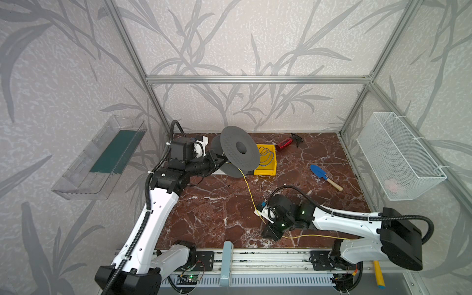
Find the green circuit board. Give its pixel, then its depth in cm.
(183, 279), 73.3 cm
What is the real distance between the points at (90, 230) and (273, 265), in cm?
70.6
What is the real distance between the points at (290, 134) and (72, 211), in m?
1.102
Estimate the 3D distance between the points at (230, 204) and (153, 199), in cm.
51.2
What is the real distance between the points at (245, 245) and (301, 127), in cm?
83.0
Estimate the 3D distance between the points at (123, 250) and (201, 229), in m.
0.480
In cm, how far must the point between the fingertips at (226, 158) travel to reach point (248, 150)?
9.6
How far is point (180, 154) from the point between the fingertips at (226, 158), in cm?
22.1
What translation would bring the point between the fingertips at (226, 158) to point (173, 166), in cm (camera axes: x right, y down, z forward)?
-13.0, 1.4, -17.9
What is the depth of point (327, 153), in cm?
113.1
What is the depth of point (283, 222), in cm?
67.2
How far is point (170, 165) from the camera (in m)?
0.529
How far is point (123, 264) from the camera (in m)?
0.373
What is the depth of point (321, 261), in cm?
74.9
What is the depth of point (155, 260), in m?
0.507
